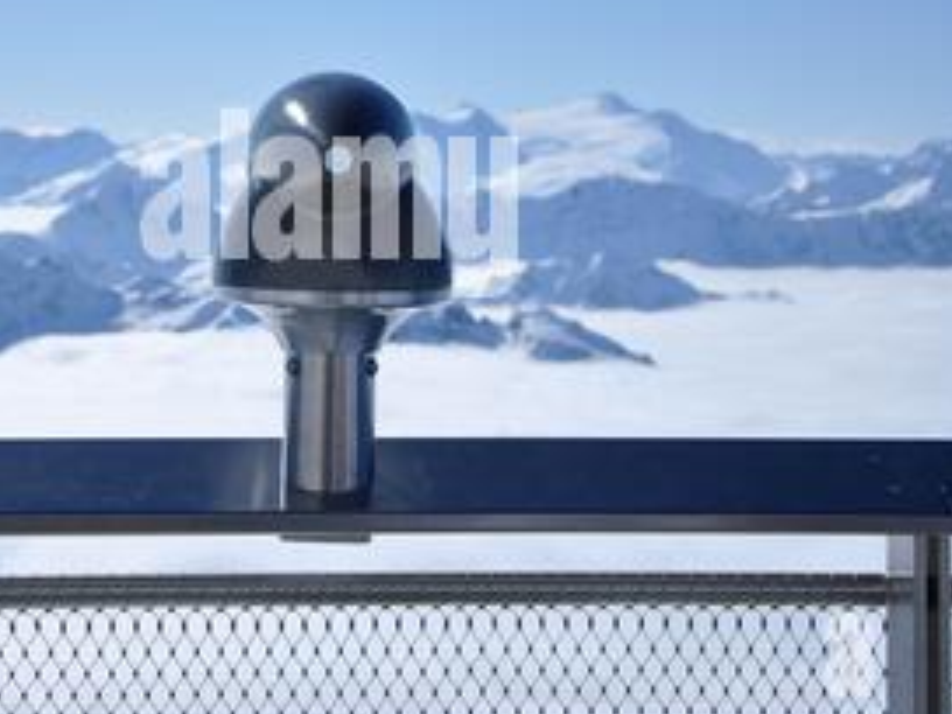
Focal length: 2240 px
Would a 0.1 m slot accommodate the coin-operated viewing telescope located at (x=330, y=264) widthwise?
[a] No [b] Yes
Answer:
[a] No
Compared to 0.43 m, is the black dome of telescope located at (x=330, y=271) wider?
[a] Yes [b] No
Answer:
[b] No
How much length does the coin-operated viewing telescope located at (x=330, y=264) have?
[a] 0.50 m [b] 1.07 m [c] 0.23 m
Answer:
[a] 0.50 m
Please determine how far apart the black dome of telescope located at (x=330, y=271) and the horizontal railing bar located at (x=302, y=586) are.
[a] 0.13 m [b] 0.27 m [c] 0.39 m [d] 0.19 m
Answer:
[c] 0.39 m
